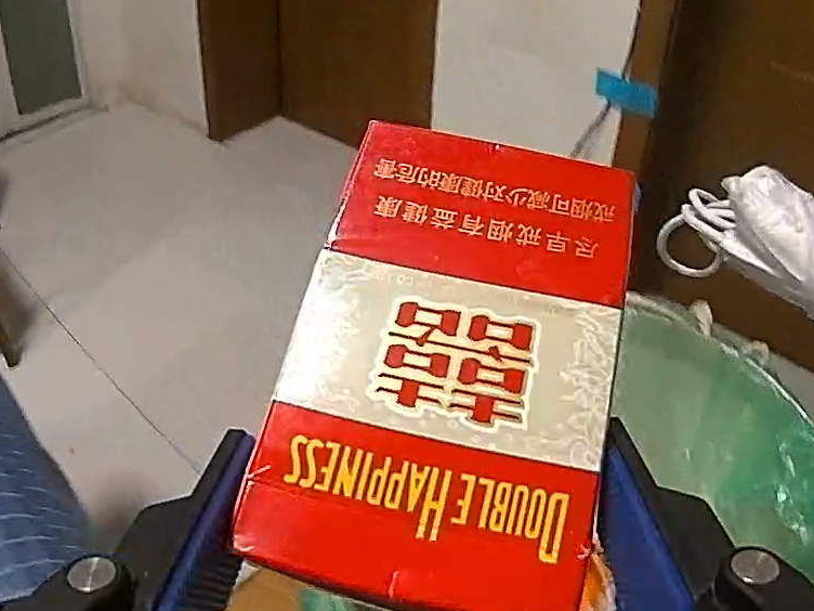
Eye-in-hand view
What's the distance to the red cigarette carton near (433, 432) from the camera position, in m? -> About 0.110 m from the camera.
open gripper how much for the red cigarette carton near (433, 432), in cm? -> Best guess: 5.7 cm.
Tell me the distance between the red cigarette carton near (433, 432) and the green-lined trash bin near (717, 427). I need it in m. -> Approximately 0.288 m.
